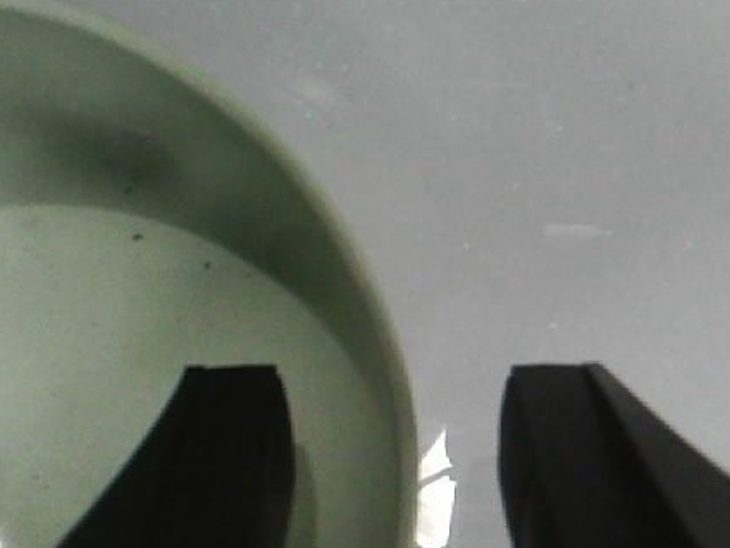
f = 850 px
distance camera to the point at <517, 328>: 177 mm.
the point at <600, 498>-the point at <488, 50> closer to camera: The point at <600, 498>.
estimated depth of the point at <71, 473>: 187 mm.
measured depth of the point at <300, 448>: 166 mm.
